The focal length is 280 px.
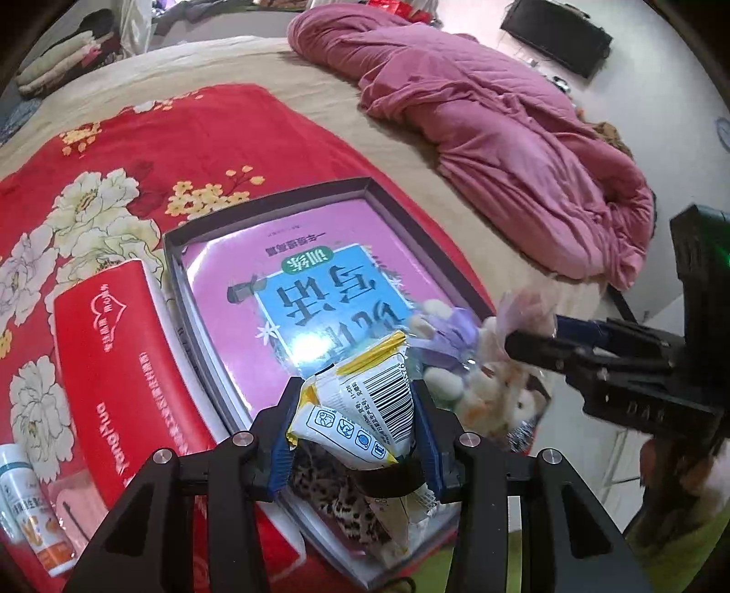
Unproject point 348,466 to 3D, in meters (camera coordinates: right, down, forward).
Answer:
(-0.004, 0.060, 0.098)

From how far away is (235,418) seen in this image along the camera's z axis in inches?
6.38

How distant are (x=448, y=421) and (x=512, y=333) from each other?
90 millimetres

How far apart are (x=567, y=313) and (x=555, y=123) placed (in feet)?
1.446

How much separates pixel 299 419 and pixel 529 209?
399 mm

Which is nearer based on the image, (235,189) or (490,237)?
(235,189)

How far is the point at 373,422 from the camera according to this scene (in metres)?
0.097

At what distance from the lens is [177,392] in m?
0.101

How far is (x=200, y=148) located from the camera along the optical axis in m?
0.291

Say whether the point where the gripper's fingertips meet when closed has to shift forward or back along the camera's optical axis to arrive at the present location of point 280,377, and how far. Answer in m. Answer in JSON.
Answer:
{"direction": "forward", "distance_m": 0.061}

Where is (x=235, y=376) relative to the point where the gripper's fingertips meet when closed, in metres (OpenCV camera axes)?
(-0.088, 0.010, 0.052)

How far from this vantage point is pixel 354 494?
13.0 cm

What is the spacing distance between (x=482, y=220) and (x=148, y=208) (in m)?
0.442

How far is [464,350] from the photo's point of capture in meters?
0.172

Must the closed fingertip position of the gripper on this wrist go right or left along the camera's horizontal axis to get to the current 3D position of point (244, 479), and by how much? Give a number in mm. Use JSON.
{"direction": "left", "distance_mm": 30}

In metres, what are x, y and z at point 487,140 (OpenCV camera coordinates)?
(0.190, -0.255, 0.330)

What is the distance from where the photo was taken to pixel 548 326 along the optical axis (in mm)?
144

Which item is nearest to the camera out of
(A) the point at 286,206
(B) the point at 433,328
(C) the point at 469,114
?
(B) the point at 433,328

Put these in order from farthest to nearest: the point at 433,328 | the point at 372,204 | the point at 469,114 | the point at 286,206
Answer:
the point at 469,114
the point at 372,204
the point at 286,206
the point at 433,328

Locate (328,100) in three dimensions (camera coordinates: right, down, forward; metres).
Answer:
(-0.070, -0.467, 0.488)

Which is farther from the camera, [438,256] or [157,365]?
[438,256]

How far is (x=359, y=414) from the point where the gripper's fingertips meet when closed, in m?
0.034

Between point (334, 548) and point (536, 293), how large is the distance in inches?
8.23

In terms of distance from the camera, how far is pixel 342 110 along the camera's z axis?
47.3 cm

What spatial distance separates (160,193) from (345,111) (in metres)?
0.415

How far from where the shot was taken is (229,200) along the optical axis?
0.264 metres

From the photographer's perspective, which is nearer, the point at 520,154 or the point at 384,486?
the point at 384,486
